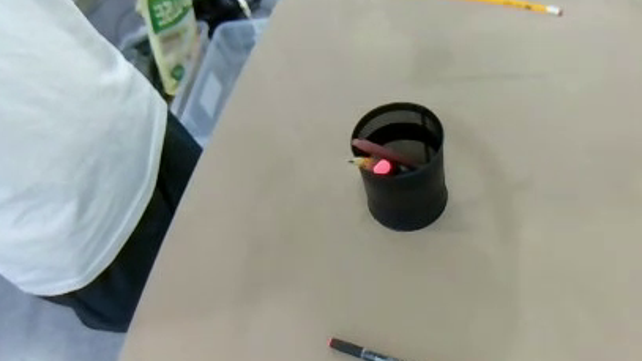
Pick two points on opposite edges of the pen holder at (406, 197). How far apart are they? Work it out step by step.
Physical size ≈ 12.4 cm
Edges: (390, 104), (419, 228)
Apparent size = √((419 - 390)² + (228 - 104)²) = 127 px
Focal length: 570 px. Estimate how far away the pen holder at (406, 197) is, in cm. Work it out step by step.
Depth = focal length · physical size / apparent size = 570 · 12.4 / 127 = 55.7 cm
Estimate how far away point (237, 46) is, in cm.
193.9
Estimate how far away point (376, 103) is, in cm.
64.4
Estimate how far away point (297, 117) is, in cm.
65.0
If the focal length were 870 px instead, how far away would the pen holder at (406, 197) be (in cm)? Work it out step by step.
Depth = focal length · physical size / apparent size = 870 · 12.4 / 127 = 84.9 cm
